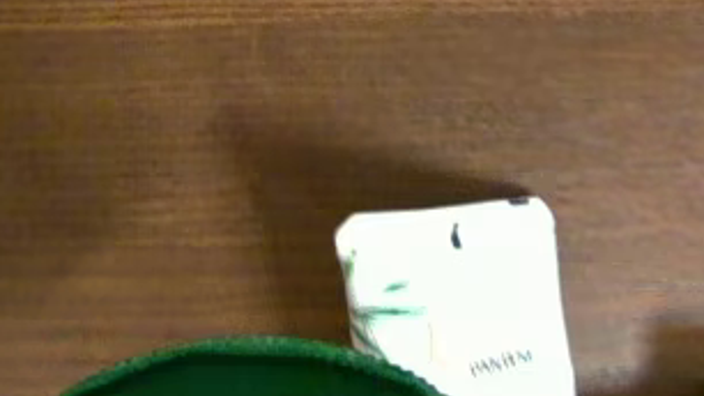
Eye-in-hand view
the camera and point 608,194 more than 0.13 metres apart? Yep
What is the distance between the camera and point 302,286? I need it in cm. 21.7 centimetres
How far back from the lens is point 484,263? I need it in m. 0.198 metres
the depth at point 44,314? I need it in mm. 205 millimetres
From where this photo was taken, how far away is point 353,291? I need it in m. 0.182 metres
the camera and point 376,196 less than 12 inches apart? Yep
